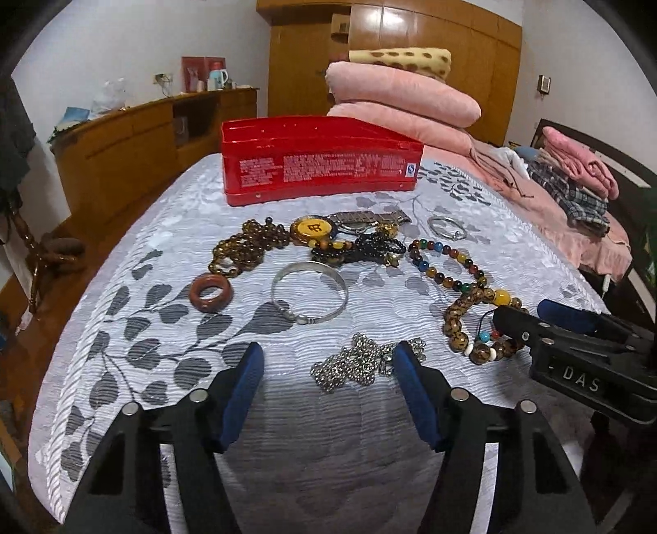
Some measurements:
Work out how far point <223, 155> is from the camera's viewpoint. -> 20.7 centimeters
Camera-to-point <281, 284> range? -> 16.2 centimeters
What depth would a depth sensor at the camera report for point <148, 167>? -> 119.1 centimeters
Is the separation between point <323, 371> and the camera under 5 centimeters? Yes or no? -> no
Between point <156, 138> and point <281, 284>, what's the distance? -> 173.8 centimeters
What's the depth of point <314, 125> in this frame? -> 40.7 centimeters
